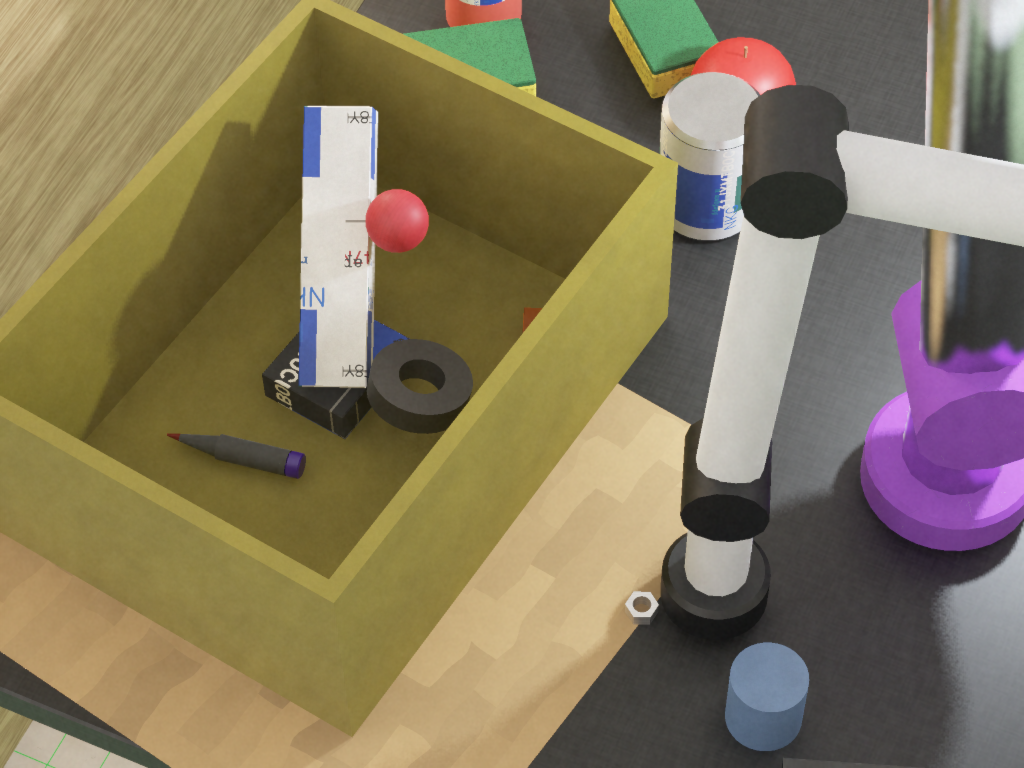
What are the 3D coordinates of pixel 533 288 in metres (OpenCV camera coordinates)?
(0.016, -0.069, 1.782)

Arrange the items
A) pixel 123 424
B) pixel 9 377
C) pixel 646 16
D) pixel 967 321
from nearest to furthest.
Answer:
1. pixel 967 321
2. pixel 9 377
3. pixel 123 424
4. pixel 646 16

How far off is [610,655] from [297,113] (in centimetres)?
46.2

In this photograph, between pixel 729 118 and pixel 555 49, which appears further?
pixel 555 49

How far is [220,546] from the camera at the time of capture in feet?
4.829

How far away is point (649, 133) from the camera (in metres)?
1.872

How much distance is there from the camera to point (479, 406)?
1.518 m

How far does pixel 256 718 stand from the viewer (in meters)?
1.585

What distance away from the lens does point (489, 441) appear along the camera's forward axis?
61.06 inches

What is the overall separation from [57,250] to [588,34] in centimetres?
62.0

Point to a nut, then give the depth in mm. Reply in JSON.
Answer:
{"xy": [641, 616], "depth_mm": 1614}

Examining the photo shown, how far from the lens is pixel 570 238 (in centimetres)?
174.6

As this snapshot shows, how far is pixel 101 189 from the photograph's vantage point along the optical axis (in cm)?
233.3

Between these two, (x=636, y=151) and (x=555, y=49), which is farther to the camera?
(x=555, y=49)

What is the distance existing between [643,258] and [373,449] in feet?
0.757

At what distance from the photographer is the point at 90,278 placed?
1.614 meters

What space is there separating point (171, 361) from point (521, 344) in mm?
321

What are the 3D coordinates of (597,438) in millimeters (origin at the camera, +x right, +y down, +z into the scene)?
(60, 38, 1709)
